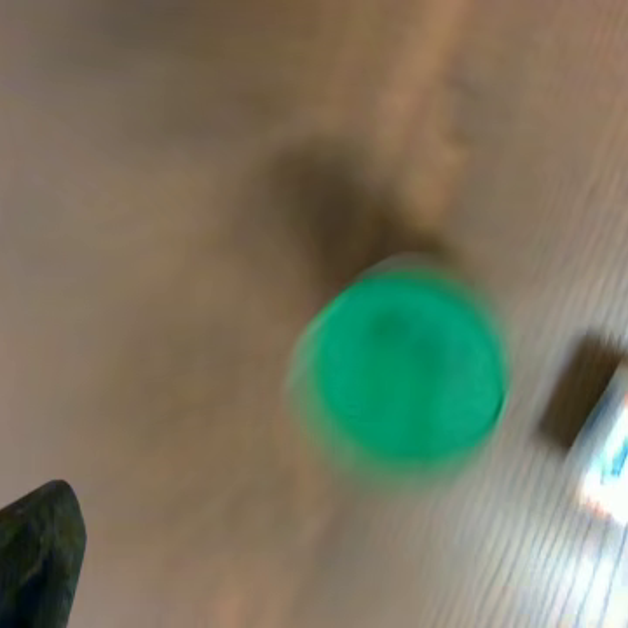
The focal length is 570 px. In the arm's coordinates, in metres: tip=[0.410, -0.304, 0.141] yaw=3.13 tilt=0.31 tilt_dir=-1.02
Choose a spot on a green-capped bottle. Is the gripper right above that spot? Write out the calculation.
Green-capped bottle: pixel (400, 363)
Spot straight below the gripper: (402, 383)
Offset right in the picture ≈ -0.001 m
Offset up in the picture ≈ 0.006 m
Picture right, in the arm's axes = (cos(yaw), sin(yaw)) = (cos(3.13), sin(3.13)) = (-1.000, 0.012)
Picture up, in the arm's axes = (-sin(yaw), cos(yaw)) = (-0.012, -1.000)
Move = offset right * picture right + offset up * picture up = -0.001 * (-1.000, 0.012) + 0.006 * (-0.012, -1.000) = (0.001, -0.006) m
Goal = tip + move = (0.410, -0.304) + (0.001, -0.006) = (0.411, -0.310) m
Distance to move = sqrt(0.001^2 + (-0.006)^2) = 0.006 m
Lined up (within 0.02 m)? 0.006 < 0.02, so yes
